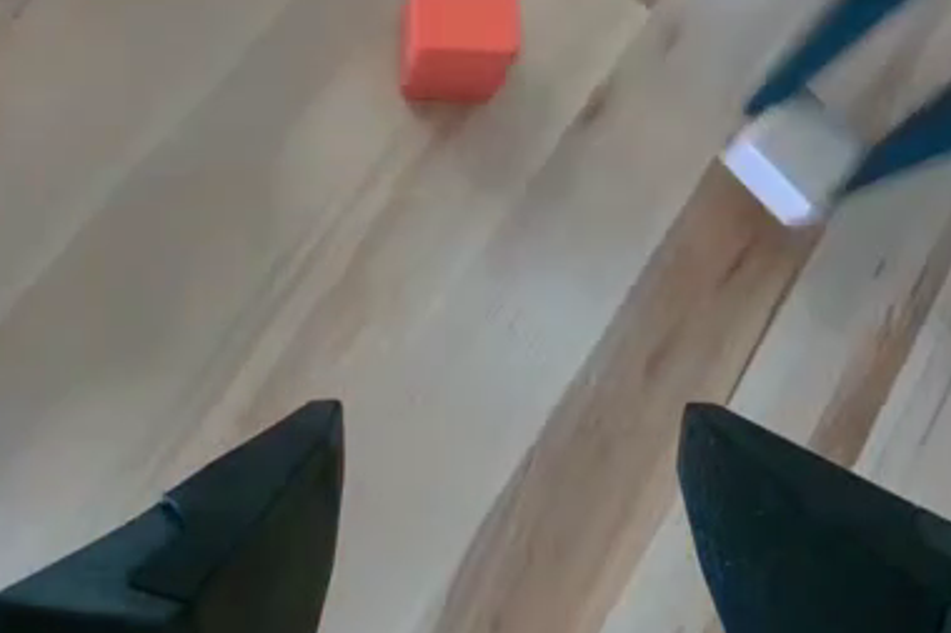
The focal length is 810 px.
Taken left-right from the claw, the orange cube is located 7 millimetres left.
From where the picture was taken, the orange cube is about 222 millimetres away.
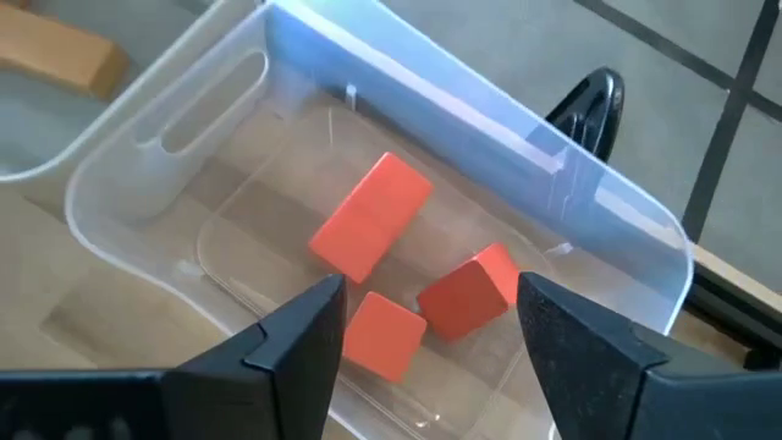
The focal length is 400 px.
Taken left-right from the claw, the red block located at (386, 329) is located 16 millimetres left.
From where the picture was taken, the orange block located at (351, 242) is about 180 millimetres away.
